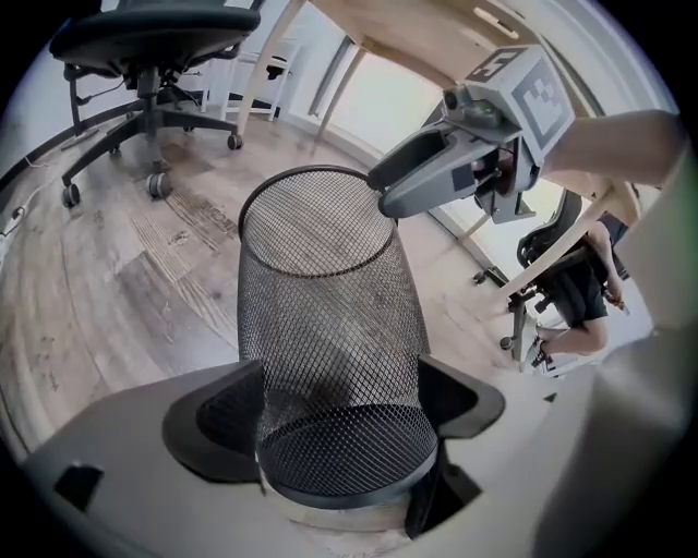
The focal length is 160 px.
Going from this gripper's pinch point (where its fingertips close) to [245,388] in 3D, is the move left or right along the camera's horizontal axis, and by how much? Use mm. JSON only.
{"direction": "left", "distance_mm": 49}

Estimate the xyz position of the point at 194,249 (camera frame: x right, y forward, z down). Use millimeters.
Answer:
(-299, 257, -62)

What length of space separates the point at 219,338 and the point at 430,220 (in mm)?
1152

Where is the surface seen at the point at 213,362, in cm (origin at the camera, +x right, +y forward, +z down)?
(-19.6, 19.0, 12.3)

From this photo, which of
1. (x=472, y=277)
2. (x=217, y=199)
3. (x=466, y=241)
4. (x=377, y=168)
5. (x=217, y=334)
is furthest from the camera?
(x=466, y=241)

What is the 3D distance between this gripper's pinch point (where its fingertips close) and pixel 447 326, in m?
0.507

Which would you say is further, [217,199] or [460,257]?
[460,257]

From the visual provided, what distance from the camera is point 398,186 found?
0.118 meters

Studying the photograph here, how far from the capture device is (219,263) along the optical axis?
270mm

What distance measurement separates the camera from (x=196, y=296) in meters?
0.222

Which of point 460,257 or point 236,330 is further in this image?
point 460,257

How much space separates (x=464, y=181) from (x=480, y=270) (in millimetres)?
1207

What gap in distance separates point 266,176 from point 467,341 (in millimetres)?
906

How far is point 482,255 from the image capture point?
39.31 inches

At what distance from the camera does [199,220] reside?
28.7 cm

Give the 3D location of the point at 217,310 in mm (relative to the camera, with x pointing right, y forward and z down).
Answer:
(-212, 231, 50)

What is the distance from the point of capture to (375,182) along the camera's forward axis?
0.170 m

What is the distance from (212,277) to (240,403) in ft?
0.949

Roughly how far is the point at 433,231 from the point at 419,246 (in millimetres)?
305

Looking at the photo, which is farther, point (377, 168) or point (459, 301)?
point (459, 301)

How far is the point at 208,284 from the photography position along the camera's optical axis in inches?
9.53

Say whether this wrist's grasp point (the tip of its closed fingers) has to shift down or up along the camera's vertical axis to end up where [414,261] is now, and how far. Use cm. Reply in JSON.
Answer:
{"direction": "up", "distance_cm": 12.5}

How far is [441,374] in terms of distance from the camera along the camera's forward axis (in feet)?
0.183

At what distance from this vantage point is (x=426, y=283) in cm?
54.8

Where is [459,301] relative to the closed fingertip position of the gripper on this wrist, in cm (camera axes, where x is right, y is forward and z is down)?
(46.5, 49.2, 3.6)

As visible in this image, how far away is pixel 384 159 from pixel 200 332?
1.148 feet

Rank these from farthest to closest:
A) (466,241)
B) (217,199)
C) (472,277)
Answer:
(466,241) → (472,277) → (217,199)
